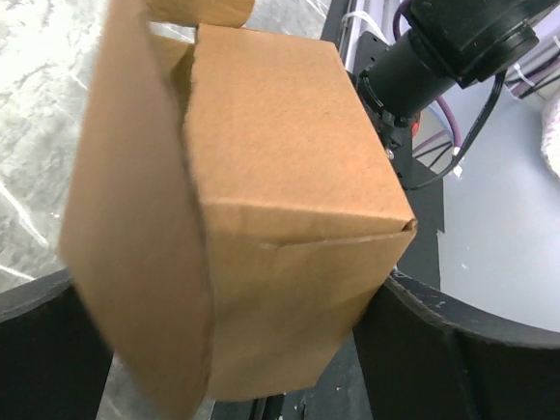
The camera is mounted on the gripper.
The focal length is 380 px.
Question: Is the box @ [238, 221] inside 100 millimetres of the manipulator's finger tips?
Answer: Yes.

